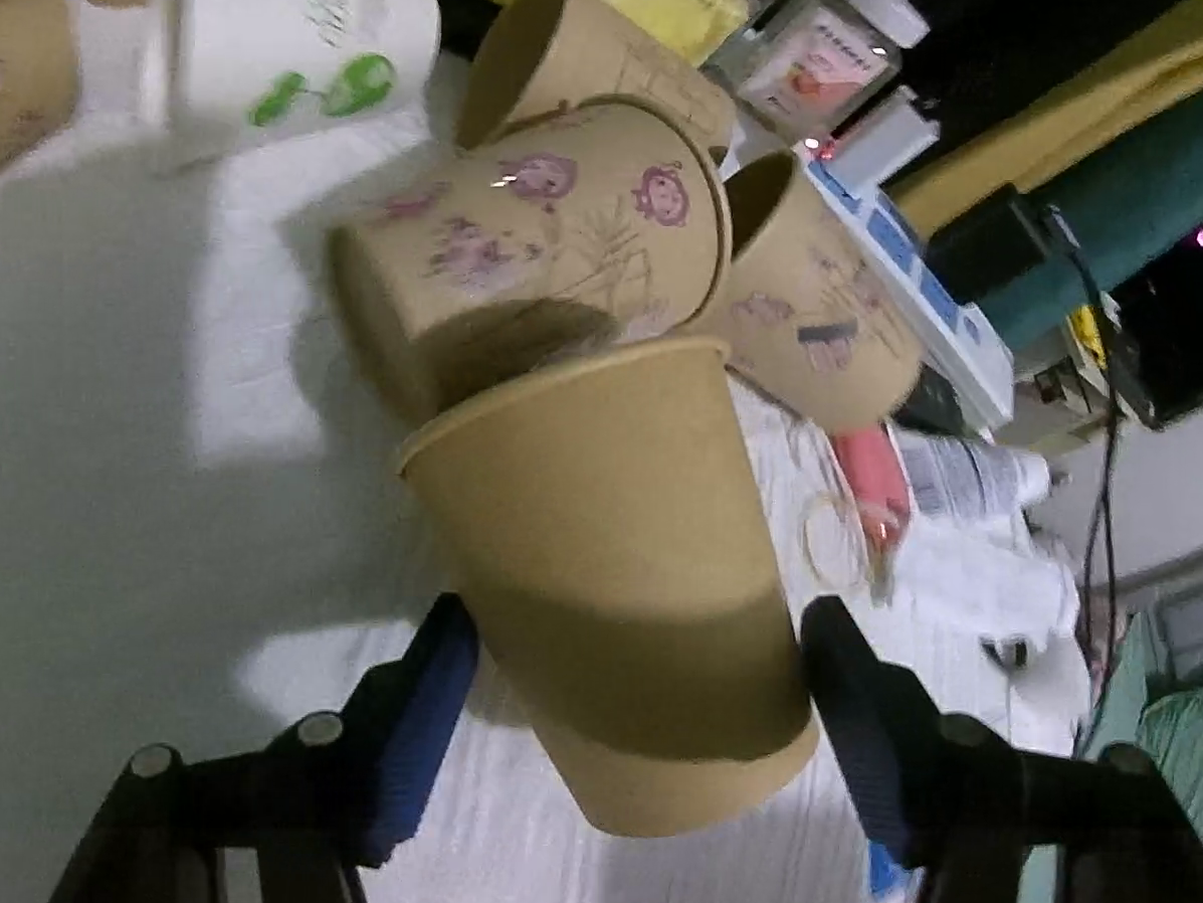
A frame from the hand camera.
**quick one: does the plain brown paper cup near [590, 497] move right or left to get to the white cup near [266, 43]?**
Left

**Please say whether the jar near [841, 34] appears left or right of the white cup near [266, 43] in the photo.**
Right

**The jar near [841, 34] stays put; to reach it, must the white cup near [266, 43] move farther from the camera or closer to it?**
Farther

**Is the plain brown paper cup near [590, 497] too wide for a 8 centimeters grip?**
No

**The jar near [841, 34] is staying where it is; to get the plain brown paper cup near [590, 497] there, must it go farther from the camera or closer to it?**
Farther

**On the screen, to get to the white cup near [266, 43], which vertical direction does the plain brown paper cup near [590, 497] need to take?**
Up

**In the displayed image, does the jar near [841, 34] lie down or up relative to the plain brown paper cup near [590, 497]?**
Up

